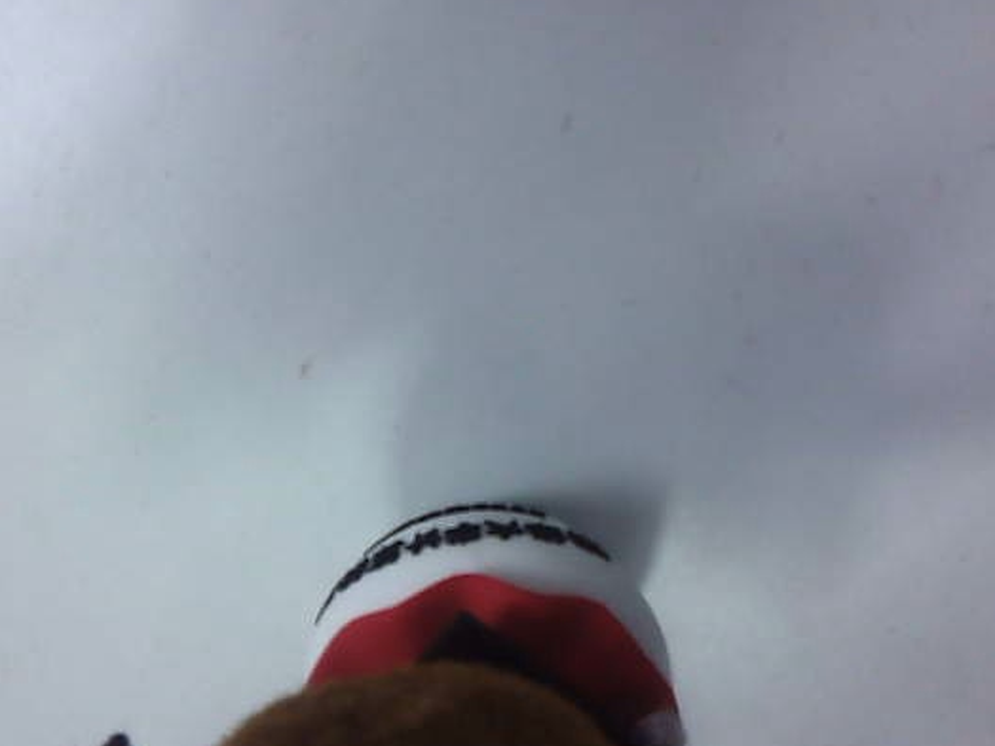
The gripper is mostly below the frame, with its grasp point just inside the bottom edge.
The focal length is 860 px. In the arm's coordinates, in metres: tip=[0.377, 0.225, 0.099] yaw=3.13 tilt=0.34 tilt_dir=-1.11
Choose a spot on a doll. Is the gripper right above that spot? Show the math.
Doll: pixel (492, 602)
Where the gripper would land: (421, 658)
Offset right in the picture ≈ 0.008 m
Offset up in the picture ≈ 0.005 m
Picture right, in the arm's axes = (cos(yaw), sin(yaw)) = (cos(3.13), sin(3.13)) = (-1.000, 0.012)
Picture up, in the arm's axes = (-sin(yaw), cos(yaw)) = (-0.012, -1.000)
Move = offset right × picture right + offset up × picture up = 0.008 × (-1.000, 0.012) + 0.005 × (-0.012, -1.000) = (-0.008, -0.005) m
New position = tip + move = (0.377, 0.225) + (-0.008, -0.005) = (0.369, 0.220) m
Distance to move = √((-0.008)² + (-0.005)²) = 0.009 m
Lined up (within 0.02 m)? 0.009 < 0.02, so yes
